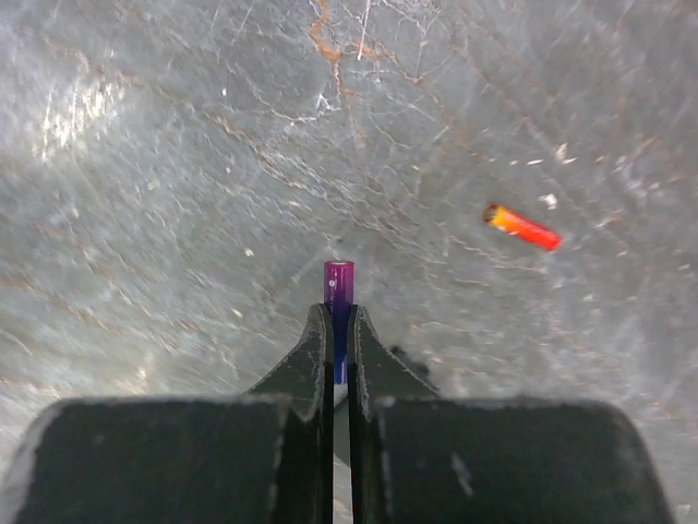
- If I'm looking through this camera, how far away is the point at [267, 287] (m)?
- 0.181 m
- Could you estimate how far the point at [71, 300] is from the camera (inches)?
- 6.2 in
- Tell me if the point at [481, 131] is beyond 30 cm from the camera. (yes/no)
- no
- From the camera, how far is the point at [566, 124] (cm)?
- 21.6 cm
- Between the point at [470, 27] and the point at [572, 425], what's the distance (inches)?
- 7.9 in
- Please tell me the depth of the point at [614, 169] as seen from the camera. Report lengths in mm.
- 231 mm
